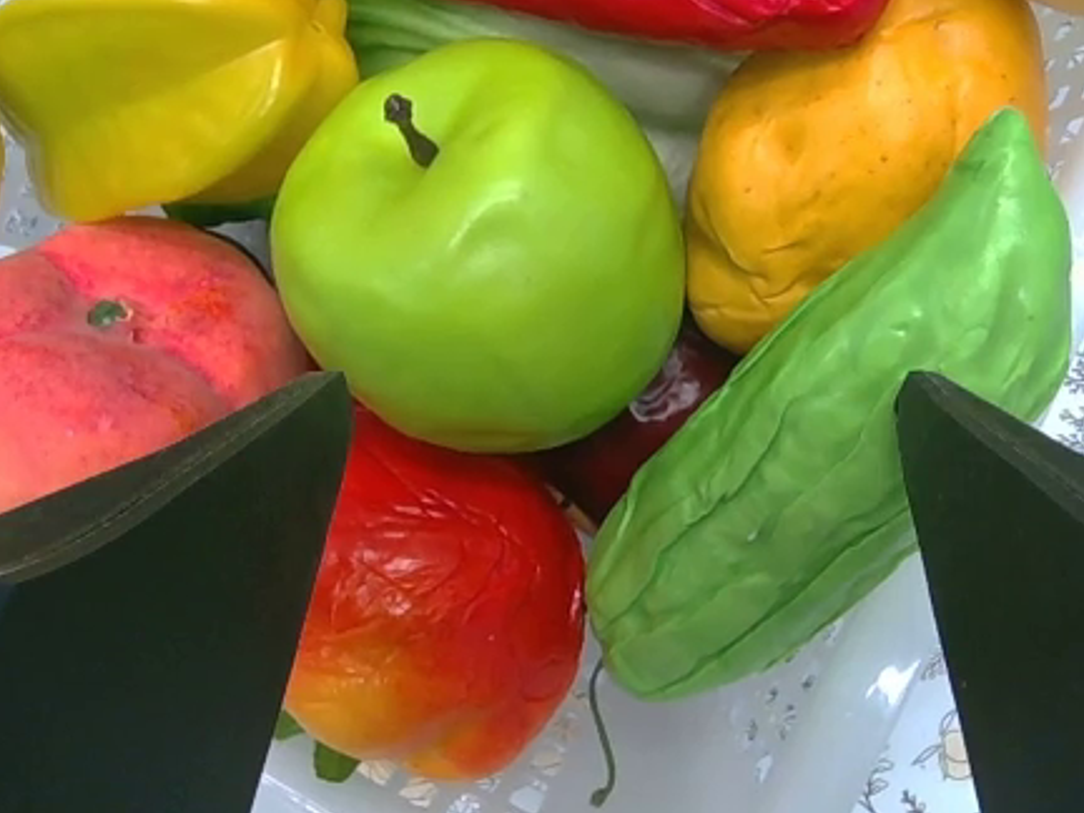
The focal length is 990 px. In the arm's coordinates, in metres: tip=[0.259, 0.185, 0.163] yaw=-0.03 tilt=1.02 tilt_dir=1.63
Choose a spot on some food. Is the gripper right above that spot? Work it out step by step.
Food: at (56, 362)
Going straight down, the gripper lands at: (669, 401)
Gap right in the image: about -0.107 m
Gap up in the image: about 0.006 m
Image right, in the arm's axes = (cos(yaw), sin(yaw)) = (cos(-0.03), sin(-0.03)) = (1.000, -0.030)
Image up, in the arm's axes = (-sin(yaw), cos(yaw)) = (0.030, 1.000)
Move = gap right * image right + gap up * image up = -0.107 * (1.000, -0.030) + 0.006 * (0.030, 1.000) = (-0.107, 0.009) m
Goal = tip + move = (0.259, 0.185) + (-0.107, 0.009) = (0.152, 0.194) m
Length of the move = sqrt((-0.107)^2 + 0.009^2) = 0.107 m
Lined up (within 0.02 m)? 0.107 >= 0.02, so no
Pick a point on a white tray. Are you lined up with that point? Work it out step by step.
White tray: at (746, 774)
Going straight down, the gripper lands at: (669, 401)
Gap right in the image: about 0.016 m
Gap up in the image: about -0.077 m
Image right, in the arm's axes = (cos(yaw), sin(yaw)) = (cos(-0.03), sin(-0.03)) = (1.000, -0.030)
Image up, in the arm's axes = (-sin(yaw), cos(yaw)) = (0.030, 1.000)
Move = gap right * image right + gap up * image up = 0.016 * (1.000, -0.030) + (-0.077) * (0.030, 1.000) = (0.014, -0.077) m
Goal = tip + move = (0.259, 0.185) + (0.014, -0.077) = (0.273, 0.108) m
Length of the move = sqrt(0.014^2 + (-0.077)^2) = 0.078 m
Lined up (within 0.02 m)? 0.078 >= 0.02, so no
